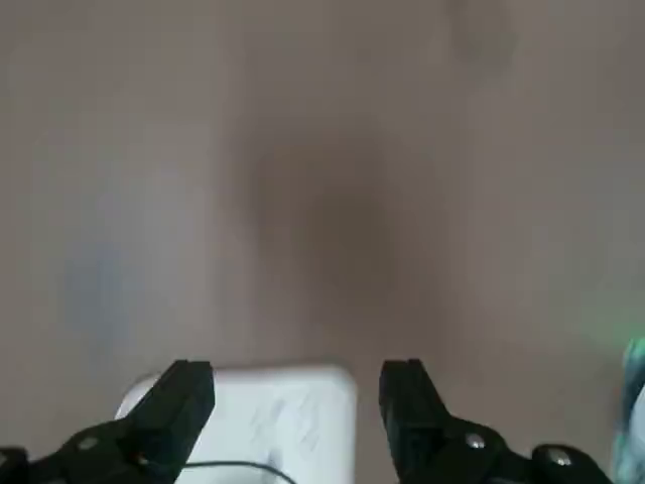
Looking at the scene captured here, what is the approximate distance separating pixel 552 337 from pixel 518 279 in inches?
3.48

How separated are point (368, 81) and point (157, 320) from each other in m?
0.295

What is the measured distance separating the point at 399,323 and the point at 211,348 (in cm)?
18.9

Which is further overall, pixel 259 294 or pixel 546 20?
pixel 546 20

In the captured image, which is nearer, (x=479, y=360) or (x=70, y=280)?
(x=70, y=280)

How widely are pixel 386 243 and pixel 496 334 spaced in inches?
6.70

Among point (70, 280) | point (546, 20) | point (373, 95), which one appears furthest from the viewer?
point (546, 20)

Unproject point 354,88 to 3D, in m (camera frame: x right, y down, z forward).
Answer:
(0.027, -0.148, 0.364)

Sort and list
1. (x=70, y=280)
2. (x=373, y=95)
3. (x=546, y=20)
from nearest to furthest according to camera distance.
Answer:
(x=70, y=280) → (x=373, y=95) → (x=546, y=20)

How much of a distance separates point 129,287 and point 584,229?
0.483 m

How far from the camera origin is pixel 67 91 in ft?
1.027

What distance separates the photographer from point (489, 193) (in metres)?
0.410

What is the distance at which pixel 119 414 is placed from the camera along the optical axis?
35.1 cm

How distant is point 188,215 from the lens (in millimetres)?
346

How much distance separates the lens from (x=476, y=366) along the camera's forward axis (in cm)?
43.3

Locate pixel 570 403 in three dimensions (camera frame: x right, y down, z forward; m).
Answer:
(0.299, 0.192, 0.471)

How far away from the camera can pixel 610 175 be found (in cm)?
44.2

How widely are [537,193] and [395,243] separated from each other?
0.569ft

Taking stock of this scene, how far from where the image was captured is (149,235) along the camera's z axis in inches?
13.42

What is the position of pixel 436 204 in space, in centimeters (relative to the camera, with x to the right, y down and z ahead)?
(11.4, -4.3, 39.8)

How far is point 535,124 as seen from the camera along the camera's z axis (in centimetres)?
41.3

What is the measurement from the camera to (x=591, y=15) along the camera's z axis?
41.1cm

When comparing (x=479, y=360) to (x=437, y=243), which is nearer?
(x=437, y=243)
